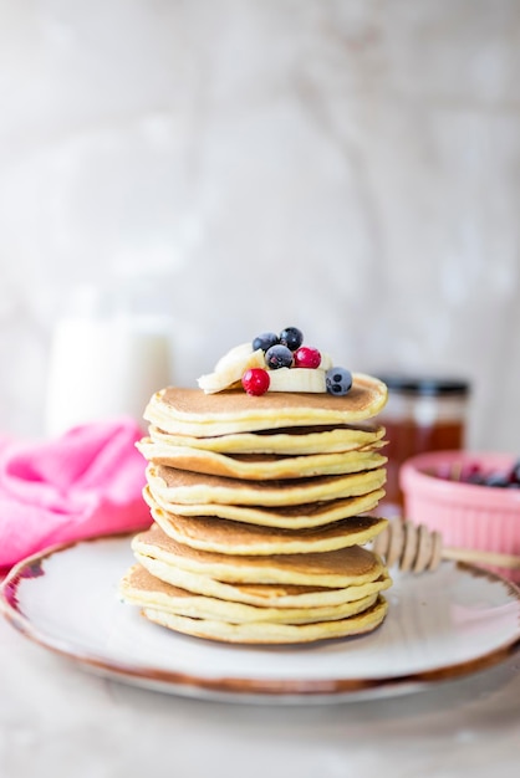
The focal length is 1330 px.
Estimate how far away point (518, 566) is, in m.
0.659
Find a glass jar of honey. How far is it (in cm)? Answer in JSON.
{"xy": [419, 424], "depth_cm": 78.7}
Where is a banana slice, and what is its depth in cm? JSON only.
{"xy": [232, 368], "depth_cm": 55.5}
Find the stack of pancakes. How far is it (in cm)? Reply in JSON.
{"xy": [263, 513], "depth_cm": 52.6}
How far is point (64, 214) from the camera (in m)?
0.828
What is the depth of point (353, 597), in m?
0.534
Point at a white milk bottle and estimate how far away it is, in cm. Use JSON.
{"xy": [105, 359], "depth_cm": 77.8}
